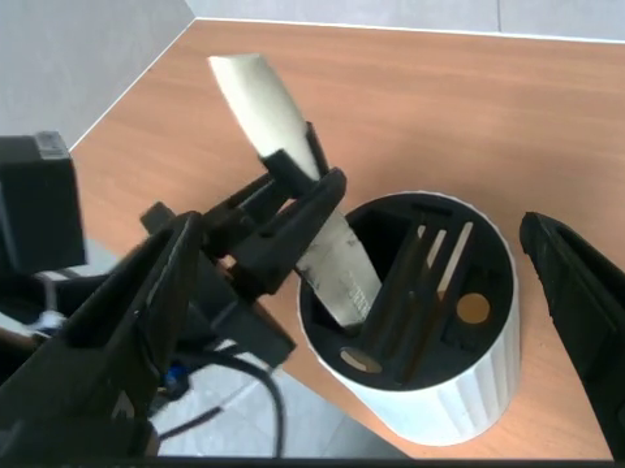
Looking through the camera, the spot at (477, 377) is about 25.9cm away.
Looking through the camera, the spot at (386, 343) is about 26.7cm away.
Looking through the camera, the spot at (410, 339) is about 26.4cm away.
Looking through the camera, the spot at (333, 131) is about 71.3cm away.
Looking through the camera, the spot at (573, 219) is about 47.2cm away.
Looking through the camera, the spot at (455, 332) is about 25.6cm away.
